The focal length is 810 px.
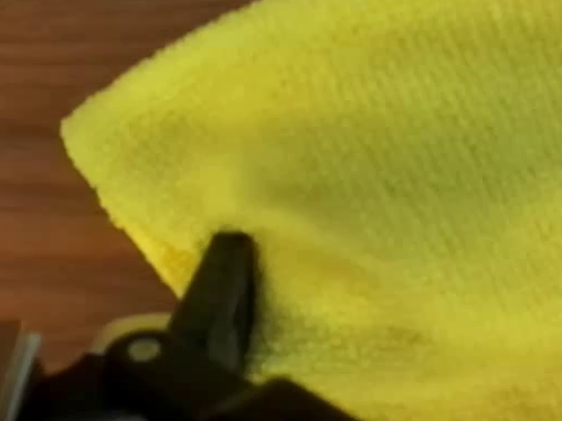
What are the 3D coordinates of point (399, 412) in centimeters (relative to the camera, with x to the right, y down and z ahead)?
(2.3, 3.9, 15.9)

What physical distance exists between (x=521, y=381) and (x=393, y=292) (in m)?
0.03

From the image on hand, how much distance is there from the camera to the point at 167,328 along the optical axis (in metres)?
0.12

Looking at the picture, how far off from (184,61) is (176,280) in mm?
44

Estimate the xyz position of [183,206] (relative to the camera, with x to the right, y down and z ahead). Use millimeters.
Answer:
(-18, -1, 152)

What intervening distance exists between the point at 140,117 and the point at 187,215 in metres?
0.02

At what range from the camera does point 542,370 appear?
15.1 cm

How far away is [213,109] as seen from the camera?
0.466 feet

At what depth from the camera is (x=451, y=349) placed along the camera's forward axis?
153mm

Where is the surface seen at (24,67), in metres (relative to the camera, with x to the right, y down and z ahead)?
(-0.049, -0.028, 0.159)

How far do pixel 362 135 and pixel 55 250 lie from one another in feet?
0.24

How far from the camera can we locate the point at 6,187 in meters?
0.17

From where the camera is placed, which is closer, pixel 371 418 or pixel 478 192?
pixel 478 192

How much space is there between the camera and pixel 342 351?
156mm

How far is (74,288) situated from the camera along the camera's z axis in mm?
174

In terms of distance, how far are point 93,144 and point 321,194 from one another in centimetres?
4.2

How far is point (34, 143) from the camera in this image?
0.539 feet

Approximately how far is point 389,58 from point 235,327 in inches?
2.02

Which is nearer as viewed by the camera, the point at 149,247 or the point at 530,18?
the point at 530,18

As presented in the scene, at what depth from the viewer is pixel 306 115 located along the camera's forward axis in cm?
13.7

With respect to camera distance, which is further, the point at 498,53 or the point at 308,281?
the point at 308,281
